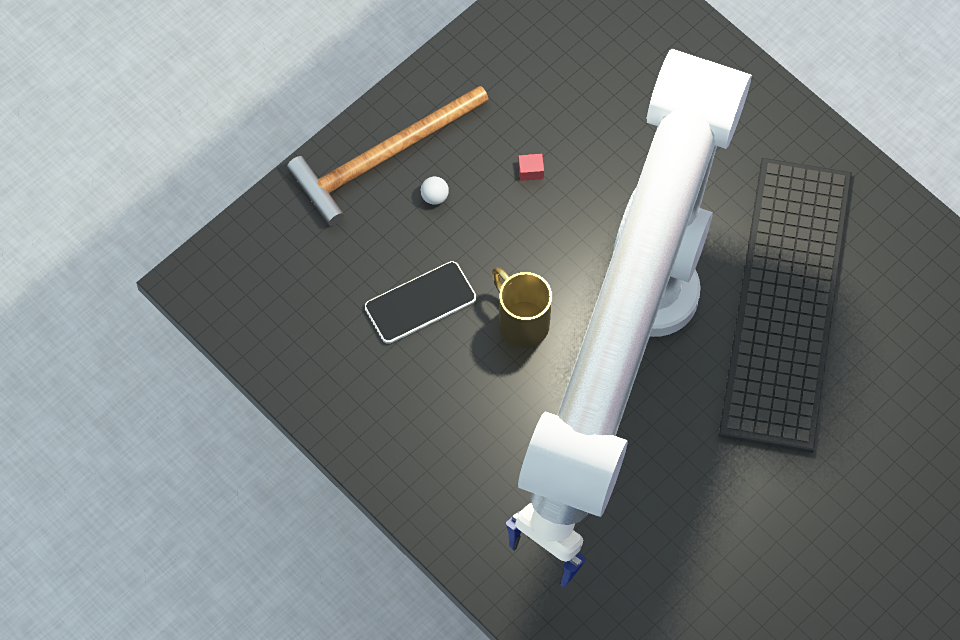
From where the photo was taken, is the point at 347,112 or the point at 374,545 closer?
the point at 347,112

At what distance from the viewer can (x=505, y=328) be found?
131.63 inches

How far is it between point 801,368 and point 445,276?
51.1 centimetres

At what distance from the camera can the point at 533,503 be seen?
2.980 metres

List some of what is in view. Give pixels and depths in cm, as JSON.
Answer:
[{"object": "mug", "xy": [523, 307], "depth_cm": 339.4}, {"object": "phone", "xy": [420, 302], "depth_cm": 339.2}]

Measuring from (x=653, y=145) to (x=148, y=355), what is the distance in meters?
1.280

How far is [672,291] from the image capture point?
10.889 ft

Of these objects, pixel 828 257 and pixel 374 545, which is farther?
pixel 374 545

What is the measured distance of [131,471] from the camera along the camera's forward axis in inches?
155.28

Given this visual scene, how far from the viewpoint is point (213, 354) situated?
336.6 centimetres

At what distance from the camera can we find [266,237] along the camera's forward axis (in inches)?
135.49

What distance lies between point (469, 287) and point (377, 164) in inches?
9.21

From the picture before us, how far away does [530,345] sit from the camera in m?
3.368

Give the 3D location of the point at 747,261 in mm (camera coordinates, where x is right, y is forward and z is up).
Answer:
(376, 3415, 82)

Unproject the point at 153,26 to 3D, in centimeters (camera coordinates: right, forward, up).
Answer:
(-57.7, 429.2, 51.8)

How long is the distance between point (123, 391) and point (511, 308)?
0.887 metres

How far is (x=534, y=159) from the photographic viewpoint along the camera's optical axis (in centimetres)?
346.7
